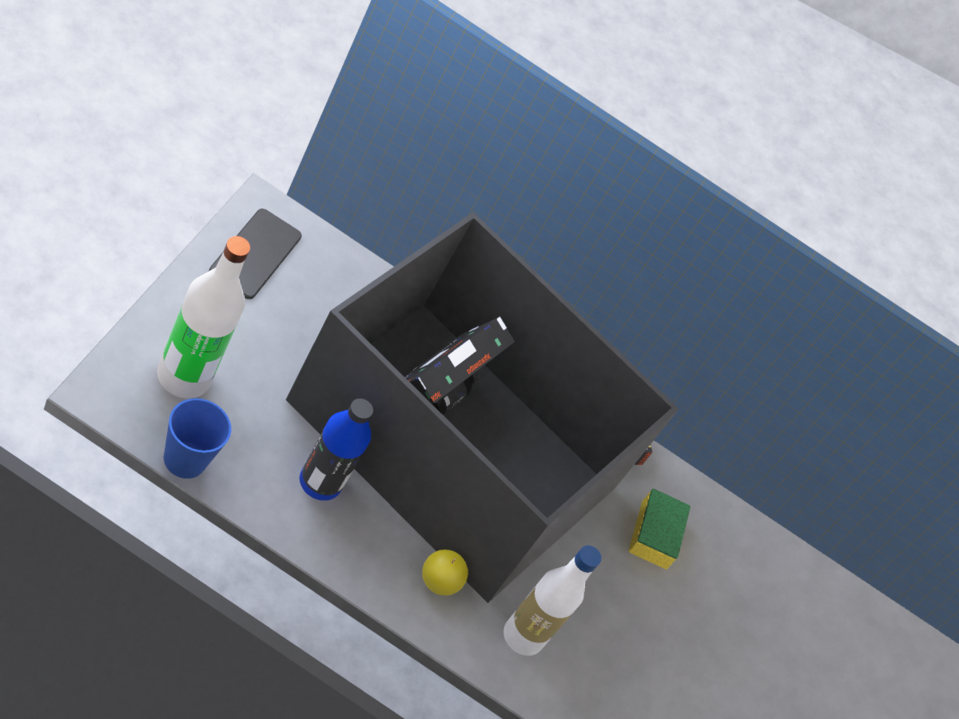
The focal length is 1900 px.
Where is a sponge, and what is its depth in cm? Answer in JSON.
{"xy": [659, 529], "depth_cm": 270.9}
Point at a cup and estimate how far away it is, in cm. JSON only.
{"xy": [195, 436], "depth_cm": 254.6}
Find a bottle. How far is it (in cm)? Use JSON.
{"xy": [550, 603], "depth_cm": 245.3}
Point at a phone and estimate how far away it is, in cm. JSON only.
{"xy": [264, 249], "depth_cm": 277.9}
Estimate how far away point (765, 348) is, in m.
3.04
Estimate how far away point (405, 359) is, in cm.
276.4
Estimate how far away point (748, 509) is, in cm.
283.7
